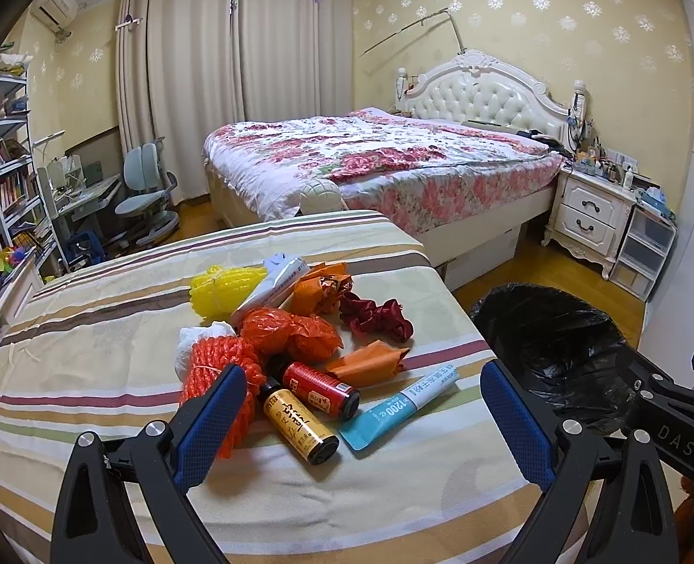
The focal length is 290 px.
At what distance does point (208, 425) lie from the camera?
0.254ft

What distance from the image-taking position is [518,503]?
0.114 m

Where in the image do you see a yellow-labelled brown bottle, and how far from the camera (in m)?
[300, 426], 0.153 m

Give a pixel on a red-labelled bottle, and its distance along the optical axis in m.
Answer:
(321,389), 0.175 m

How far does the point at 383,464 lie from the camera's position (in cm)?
15.0

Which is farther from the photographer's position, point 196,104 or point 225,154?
point 196,104

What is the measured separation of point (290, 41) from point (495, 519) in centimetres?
332.1

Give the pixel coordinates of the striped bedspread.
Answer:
[98, 328]

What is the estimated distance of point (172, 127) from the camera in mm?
2005

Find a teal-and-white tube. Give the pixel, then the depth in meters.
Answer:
(399, 408), 0.172 meters

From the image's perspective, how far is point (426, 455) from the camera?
0.153 m

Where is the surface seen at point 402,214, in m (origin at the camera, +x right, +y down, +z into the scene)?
(0.153, -0.189, 0.789)

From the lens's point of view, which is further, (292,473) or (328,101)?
(328,101)

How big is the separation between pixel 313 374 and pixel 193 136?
9.209 ft

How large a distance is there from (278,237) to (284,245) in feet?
0.098

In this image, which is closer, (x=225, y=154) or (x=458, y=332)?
(x=458, y=332)

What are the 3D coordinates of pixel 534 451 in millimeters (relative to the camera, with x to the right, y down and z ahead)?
(53, 49, 60)

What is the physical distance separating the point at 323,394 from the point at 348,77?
11.330 feet

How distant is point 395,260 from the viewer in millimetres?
339

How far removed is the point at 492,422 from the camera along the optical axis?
16.6cm

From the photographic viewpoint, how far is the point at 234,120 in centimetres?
230.6
